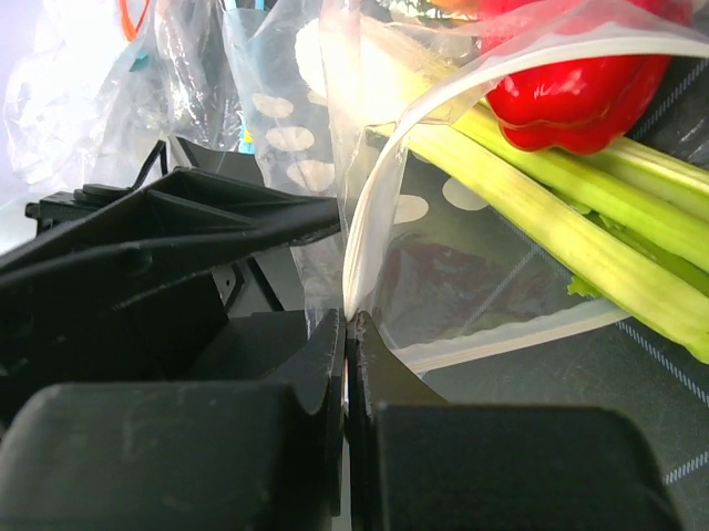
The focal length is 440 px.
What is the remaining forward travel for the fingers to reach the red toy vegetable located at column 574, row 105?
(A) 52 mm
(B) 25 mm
A
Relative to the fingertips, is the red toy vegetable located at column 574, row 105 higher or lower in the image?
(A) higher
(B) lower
A
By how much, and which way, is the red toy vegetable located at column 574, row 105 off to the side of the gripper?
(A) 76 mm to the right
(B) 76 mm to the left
A
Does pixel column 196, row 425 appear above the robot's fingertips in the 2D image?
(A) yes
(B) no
B
